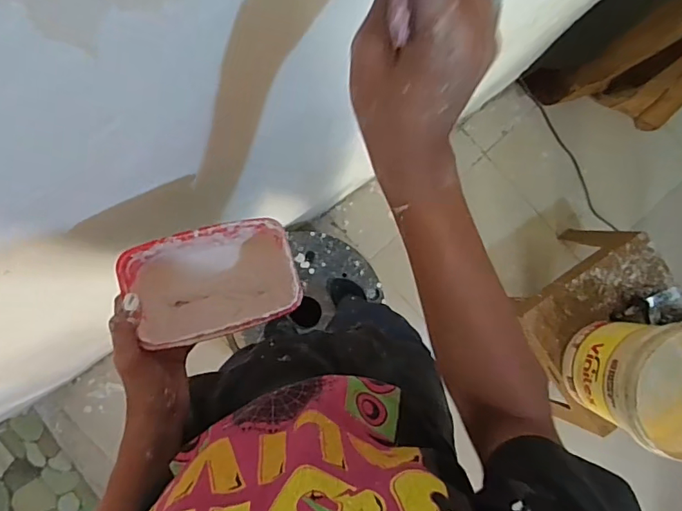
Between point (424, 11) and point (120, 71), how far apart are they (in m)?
0.201

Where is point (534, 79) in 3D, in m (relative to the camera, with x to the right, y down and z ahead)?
(0.743, -0.666, 1.933)

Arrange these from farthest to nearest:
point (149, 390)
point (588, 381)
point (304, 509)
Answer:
point (588, 381)
point (149, 390)
point (304, 509)

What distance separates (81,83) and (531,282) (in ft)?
5.997

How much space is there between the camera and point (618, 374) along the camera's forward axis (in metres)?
1.195

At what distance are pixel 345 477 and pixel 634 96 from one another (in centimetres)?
180.1

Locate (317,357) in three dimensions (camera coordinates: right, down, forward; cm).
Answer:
(-2.5, 11.5, 55.4)

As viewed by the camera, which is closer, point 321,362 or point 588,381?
point 321,362

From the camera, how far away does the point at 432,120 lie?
300mm

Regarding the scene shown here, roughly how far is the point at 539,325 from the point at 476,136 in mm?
839

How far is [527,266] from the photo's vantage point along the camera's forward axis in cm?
192.3

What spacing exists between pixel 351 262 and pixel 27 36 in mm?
1323

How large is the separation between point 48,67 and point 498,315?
0.341m

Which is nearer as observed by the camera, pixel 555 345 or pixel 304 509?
pixel 304 509

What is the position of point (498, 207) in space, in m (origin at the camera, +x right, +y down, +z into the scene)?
(0.631, -0.186, 1.995)

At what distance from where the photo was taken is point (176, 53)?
0.355 meters

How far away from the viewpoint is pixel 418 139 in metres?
0.308

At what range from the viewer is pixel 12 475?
1.580m

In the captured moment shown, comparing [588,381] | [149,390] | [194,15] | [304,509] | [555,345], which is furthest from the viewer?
[555,345]

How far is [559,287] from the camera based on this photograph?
147.8 centimetres

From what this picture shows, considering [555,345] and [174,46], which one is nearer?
[174,46]

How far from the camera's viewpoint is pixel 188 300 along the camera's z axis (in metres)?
0.542

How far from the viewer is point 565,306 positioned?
147.0cm
